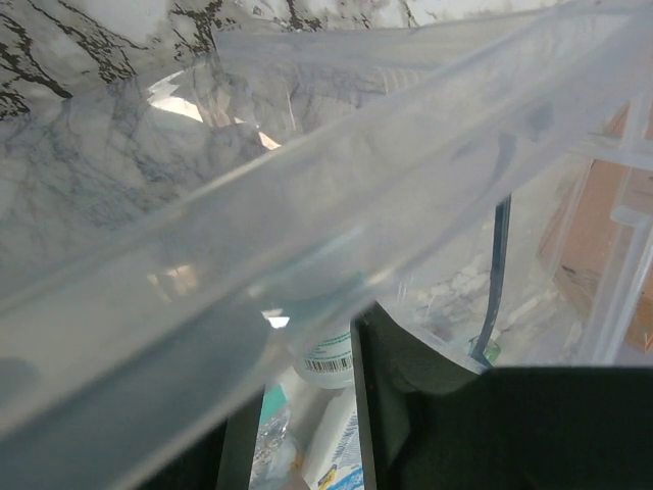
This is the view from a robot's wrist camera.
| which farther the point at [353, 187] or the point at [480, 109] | The point at [480, 109] |
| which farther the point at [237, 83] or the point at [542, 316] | The point at [542, 316] |
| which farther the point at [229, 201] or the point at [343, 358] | The point at [343, 358] |
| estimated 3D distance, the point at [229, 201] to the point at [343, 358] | 8.3 centimetres |
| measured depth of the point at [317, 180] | 16.4 centimetres |
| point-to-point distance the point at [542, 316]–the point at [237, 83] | 46.2 centimetres |
